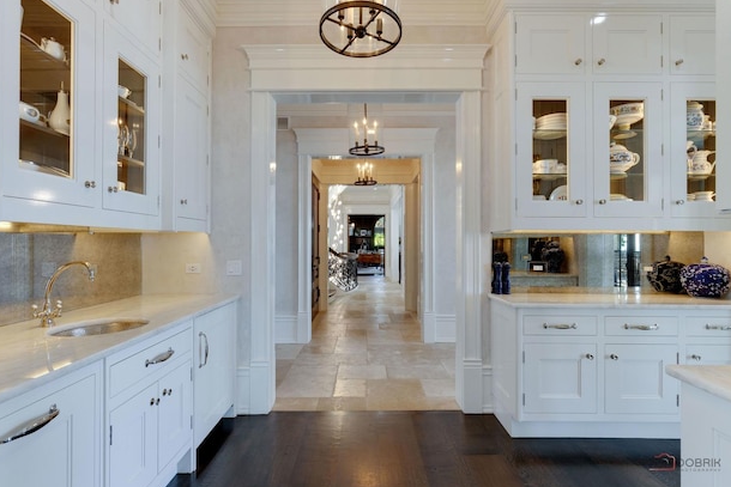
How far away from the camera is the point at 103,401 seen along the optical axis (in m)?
1.54

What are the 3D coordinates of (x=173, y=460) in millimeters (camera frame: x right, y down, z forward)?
(-994, 1121, 2110)

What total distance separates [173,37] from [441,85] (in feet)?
6.32

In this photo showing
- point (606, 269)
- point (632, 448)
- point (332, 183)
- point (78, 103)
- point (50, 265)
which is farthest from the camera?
point (332, 183)

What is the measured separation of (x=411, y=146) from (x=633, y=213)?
3090 mm

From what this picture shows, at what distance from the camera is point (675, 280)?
3.15 metres

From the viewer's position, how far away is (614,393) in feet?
8.77

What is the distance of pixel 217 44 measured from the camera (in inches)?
128

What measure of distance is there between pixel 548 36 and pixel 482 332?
7.35ft

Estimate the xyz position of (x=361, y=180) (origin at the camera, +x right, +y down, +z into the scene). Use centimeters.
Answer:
(-7, -106, 676)

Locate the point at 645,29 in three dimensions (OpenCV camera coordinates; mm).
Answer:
(2001, -1534, 2869)

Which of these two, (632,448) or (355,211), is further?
(355,211)

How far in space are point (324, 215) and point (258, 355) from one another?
4672 millimetres

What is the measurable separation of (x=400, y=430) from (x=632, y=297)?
197cm

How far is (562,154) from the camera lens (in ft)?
9.51

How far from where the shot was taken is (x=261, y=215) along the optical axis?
10.5 feet

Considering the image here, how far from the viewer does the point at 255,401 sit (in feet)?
10.4

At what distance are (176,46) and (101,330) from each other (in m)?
1.82

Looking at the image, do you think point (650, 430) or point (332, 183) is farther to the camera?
point (332, 183)

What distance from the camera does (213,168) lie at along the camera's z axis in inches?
127

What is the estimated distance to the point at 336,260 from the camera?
12.0 m

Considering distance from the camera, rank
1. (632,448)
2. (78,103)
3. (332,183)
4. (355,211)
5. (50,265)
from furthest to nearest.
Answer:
(355,211) > (332,183) > (632,448) > (50,265) > (78,103)

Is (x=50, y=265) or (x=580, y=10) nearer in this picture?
(x=50, y=265)
